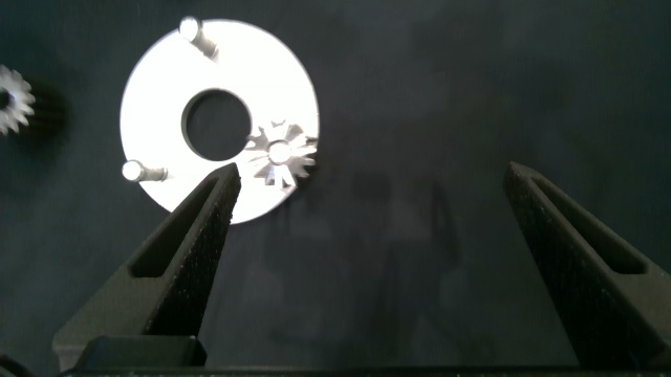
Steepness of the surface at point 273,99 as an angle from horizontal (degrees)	1 degree
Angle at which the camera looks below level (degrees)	86 degrees
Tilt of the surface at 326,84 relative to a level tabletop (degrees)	0 degrees
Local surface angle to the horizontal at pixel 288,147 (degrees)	14 degrees
